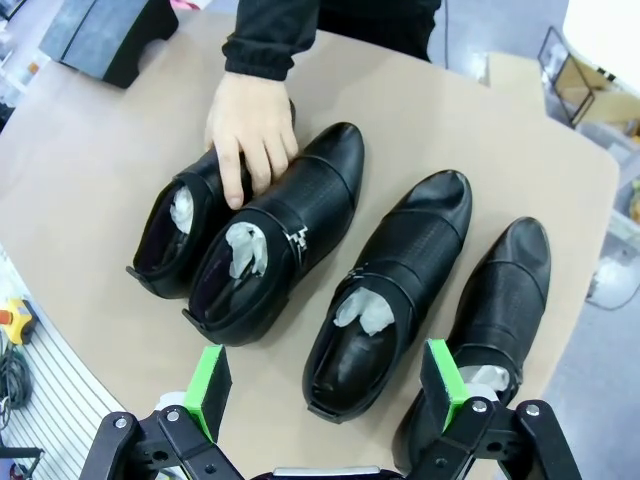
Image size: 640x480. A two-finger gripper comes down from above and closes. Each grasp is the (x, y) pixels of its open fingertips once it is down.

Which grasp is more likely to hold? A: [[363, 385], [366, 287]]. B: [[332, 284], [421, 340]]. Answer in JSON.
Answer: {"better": "B", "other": "too_narrow"}

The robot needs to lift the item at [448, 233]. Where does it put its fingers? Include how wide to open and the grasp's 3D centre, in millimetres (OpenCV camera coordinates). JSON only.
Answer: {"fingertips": [[333, 283], [422, 338]], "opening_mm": 90, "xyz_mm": [48, 53, 300]}

